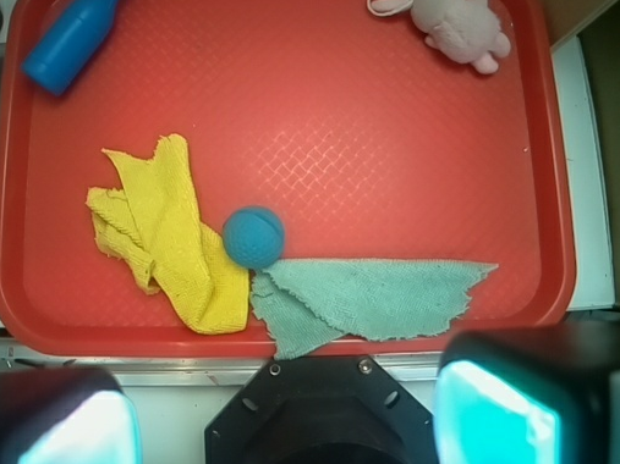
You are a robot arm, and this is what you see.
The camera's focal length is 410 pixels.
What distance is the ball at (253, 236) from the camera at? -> Around 257 millimetres.
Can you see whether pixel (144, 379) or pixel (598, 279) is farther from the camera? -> Pixel (598, 279).
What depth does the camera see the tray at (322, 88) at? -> Around 302 millimetres.
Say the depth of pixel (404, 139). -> Around 304 millimetres.
